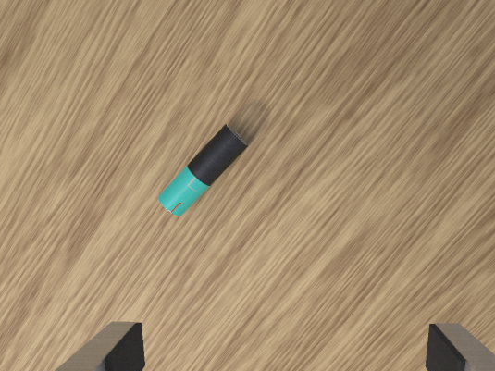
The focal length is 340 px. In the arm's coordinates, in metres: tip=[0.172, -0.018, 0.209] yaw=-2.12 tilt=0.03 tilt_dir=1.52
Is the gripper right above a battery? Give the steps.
Battery: pixel (203, 170)
Spot straight below the gripper: (291, 219)
Gap right in the picture ≈ -0.060 m
Gap up in the picture ≈ 0.037 m
Picture right, in the arm's axes = (cos(yaw), sin(yaw)) = (cos(-2.12), sin(-2.12)) = (-0.522, -0.853)
Picture up, in the arm's axes = (-sin(yaw), cos(yaw)) = (0.853, -0.522)
Move = gap right * picture right + gap up * picture up = -0.060 * (-0.522, -0.853) + 0.037 * (0.853, -0.522) = (0.063, 0.032) m
Goal = tip + move = (0.172, -0.018) + (0.063, 0.032) = (0.235, 0.014) m
Distance to move = sqrt(0.063^2 + 0.032^2) = 0.071 m
Lined up (within 0.02 m)? 0.071 >= 0.02, so no
